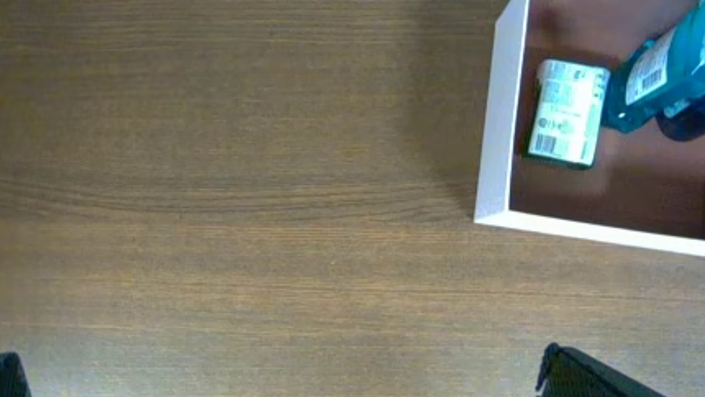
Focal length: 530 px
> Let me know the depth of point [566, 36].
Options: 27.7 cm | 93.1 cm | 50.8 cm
50.8 cm
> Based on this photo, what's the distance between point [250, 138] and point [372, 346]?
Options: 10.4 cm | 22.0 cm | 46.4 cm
22.0 cm
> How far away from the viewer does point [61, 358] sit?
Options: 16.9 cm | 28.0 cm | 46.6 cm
46.6 cm
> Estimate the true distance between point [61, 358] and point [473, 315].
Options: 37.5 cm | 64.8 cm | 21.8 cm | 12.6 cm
37.5 cm
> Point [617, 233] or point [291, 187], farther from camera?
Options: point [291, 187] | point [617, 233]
point [291, 187]
